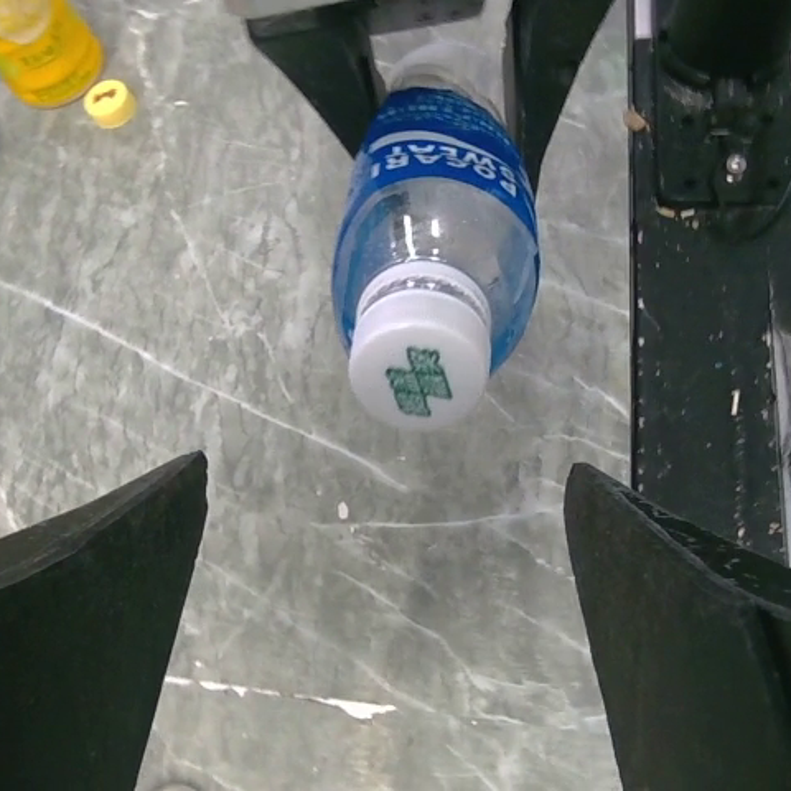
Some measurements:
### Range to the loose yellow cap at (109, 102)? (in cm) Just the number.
41.2

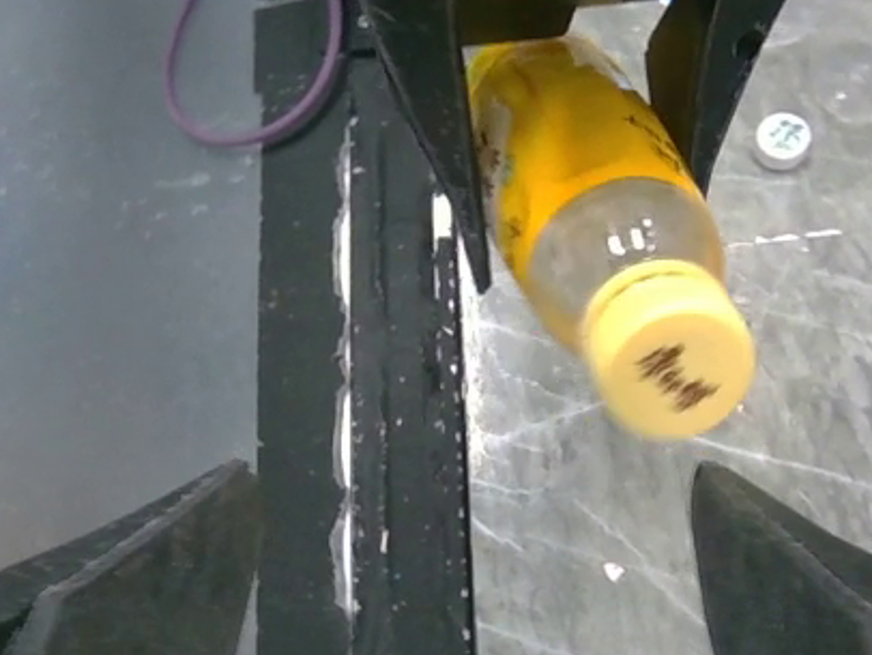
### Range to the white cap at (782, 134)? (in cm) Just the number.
46.9

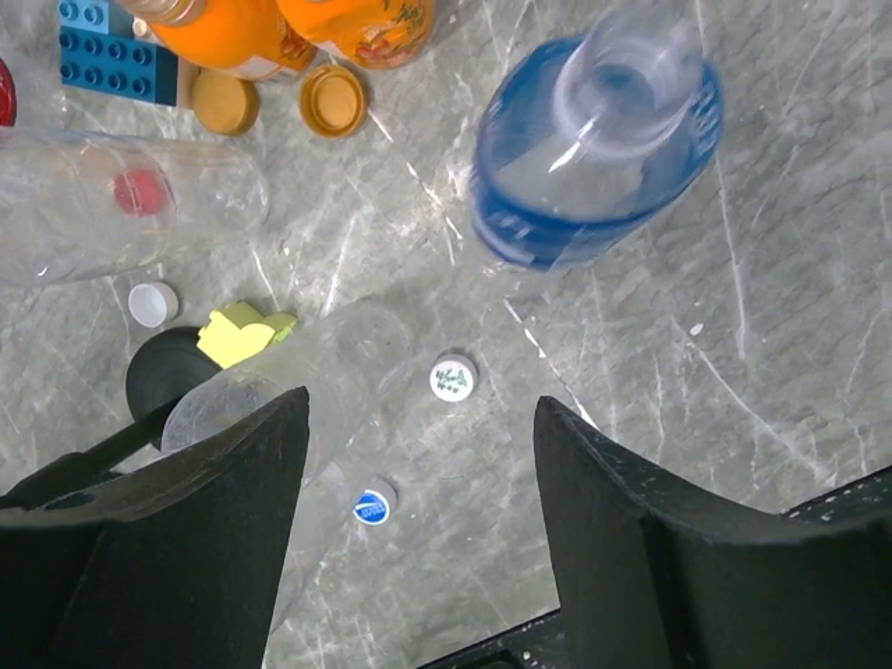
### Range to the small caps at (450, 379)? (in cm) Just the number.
35.5

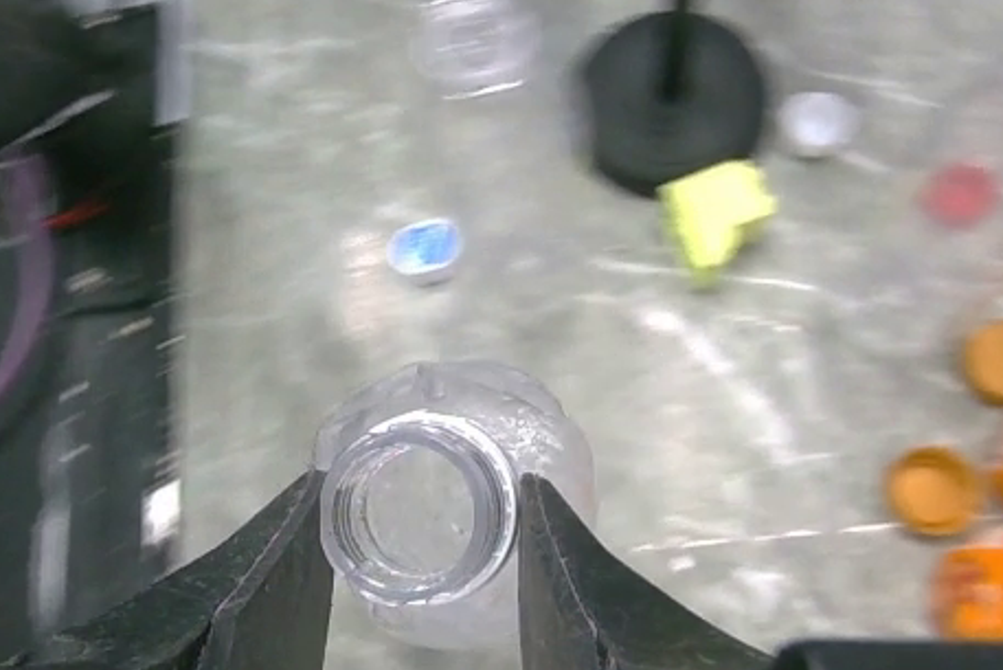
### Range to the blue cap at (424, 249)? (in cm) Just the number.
46.4

